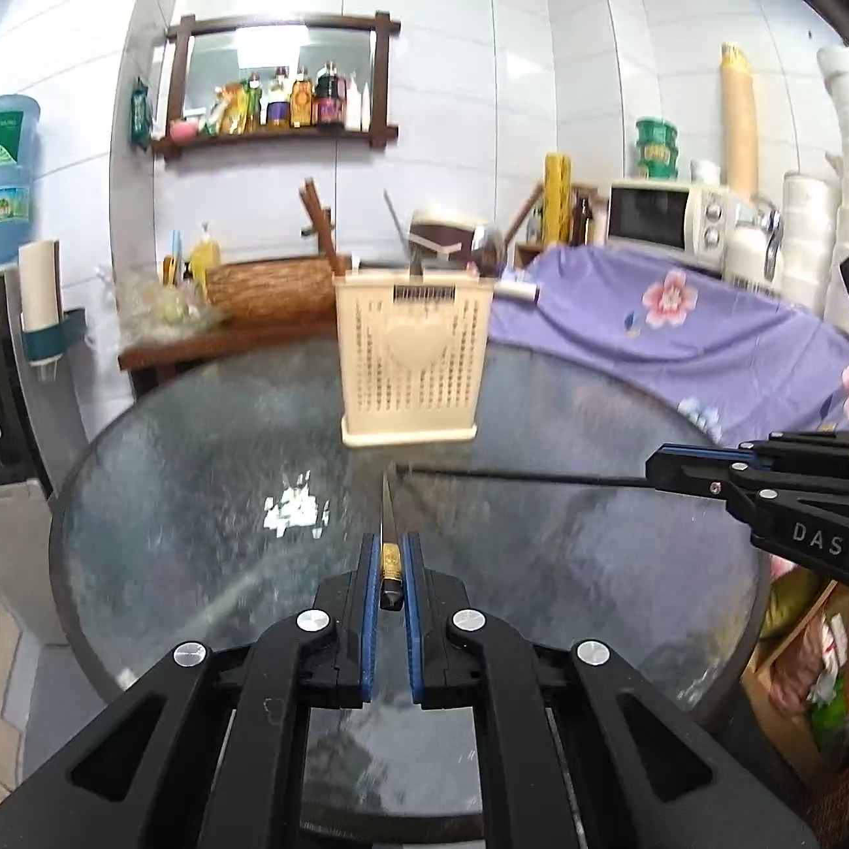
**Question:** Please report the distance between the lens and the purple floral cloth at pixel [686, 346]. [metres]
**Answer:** It's roughly 0.715 m from the lens.

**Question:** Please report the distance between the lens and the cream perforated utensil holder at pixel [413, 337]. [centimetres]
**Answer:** Around 33.8 cm.

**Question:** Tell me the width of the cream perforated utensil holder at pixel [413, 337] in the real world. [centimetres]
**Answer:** Around 13.2 cm, I'd say.

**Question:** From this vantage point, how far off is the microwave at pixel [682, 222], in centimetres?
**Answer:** Estimated at 75.5 cm.

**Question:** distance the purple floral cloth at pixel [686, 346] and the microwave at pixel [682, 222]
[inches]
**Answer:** I'd say 15.8 in.

